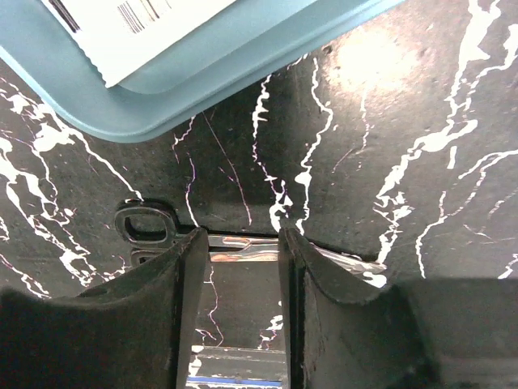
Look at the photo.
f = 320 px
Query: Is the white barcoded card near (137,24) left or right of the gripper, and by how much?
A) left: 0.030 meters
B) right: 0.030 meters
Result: A) left: 0.030 meters
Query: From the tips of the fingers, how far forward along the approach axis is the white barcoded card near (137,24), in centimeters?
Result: 2.4 centimeters
